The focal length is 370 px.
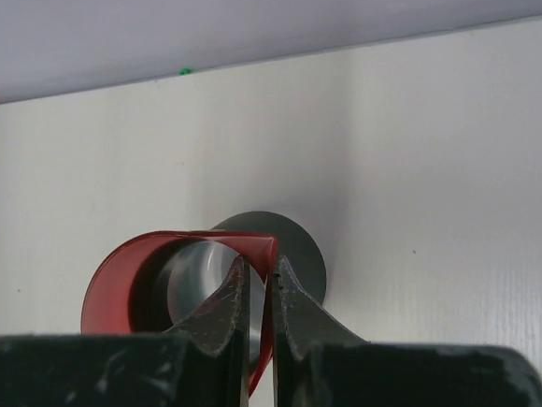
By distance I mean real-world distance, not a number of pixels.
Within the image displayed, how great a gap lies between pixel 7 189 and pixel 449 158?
391 millimetres

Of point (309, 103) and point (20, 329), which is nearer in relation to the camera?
point (309, 103)

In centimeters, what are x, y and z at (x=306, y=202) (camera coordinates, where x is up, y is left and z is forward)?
(0.0, -2.4, 24.5)

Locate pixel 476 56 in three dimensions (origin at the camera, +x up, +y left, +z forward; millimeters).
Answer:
(86, -120, 213)

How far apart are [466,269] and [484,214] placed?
0.109 feet

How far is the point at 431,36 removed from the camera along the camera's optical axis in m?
0.22

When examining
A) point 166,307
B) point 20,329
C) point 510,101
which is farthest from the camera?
point 20,329

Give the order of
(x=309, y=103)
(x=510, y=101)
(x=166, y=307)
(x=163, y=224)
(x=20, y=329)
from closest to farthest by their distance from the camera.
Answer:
(x=166, y=307), (x=510, y=101), (x=309, y=103), (x=163, y=224), (x=20, y=329)

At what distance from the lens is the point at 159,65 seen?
289 millimetres

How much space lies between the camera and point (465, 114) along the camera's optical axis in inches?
8.39

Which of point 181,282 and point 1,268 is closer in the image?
point 181,282

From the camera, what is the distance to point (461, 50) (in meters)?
0.22

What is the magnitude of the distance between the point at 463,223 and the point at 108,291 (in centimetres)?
19.0

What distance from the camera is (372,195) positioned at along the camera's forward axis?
230 millimetres

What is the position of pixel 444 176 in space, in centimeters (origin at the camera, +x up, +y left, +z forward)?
(1.6, -10.3, 21.5)

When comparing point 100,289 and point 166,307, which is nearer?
point 100,289

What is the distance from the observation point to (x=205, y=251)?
0.18 meters

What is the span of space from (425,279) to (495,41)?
0.469ft

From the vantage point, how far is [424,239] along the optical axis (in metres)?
0.22

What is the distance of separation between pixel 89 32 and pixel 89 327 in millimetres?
194

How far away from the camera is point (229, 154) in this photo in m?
0.27

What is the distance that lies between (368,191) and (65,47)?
0.23 metres

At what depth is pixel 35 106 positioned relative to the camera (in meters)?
0.35
